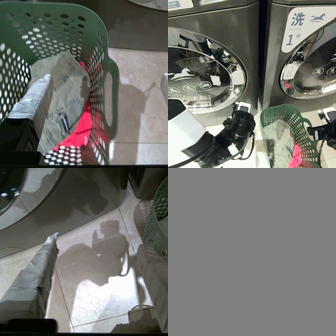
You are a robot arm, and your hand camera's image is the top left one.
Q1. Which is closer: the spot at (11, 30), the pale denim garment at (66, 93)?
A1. the spot at (11, 30)

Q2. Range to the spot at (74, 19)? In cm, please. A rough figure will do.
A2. approximately 37 centimetres

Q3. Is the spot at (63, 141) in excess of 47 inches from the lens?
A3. no

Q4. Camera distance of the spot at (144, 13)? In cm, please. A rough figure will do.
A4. approximately 39 centimetres

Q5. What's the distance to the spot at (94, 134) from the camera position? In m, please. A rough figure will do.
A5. approximately 0.44 metres

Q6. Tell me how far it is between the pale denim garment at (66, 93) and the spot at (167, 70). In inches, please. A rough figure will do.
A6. approximately 19 inches

